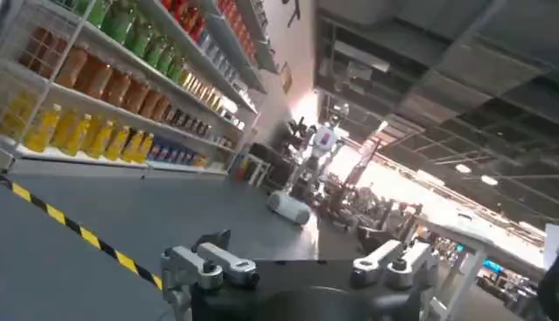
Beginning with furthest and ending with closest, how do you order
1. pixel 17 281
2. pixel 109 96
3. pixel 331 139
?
pixel 331 139
pixel 109 96
pixel 17 281

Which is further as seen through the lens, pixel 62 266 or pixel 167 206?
pixel 167 206

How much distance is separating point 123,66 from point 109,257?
4.121 feet

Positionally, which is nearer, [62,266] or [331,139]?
[62,266]

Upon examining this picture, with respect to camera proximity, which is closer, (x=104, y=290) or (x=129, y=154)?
(x=104, y=290)

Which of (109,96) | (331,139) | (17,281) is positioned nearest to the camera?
(17,281)

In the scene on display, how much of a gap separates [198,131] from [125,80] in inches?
48.91

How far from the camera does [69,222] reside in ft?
3.72

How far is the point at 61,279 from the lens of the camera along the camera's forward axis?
83.8 cm

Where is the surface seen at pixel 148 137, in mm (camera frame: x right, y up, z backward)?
(-940, 202, -2020)

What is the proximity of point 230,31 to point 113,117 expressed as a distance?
1163mm

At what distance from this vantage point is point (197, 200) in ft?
8.16

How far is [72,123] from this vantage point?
4.842 ft

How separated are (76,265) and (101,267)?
0.255ft

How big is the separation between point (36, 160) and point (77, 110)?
1.093 feet

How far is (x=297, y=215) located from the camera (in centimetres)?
368.6

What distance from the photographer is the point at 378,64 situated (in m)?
5.07

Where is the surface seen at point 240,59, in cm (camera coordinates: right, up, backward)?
(-42.6, 106.9, -289.9)

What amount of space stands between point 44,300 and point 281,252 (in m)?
1.68

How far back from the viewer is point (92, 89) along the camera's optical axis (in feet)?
4.94

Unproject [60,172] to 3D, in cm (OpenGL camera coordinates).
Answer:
(-117.8, -3.2, -151.6)

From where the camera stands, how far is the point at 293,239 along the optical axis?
9.587 ft

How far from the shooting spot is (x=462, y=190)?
21.194 ft
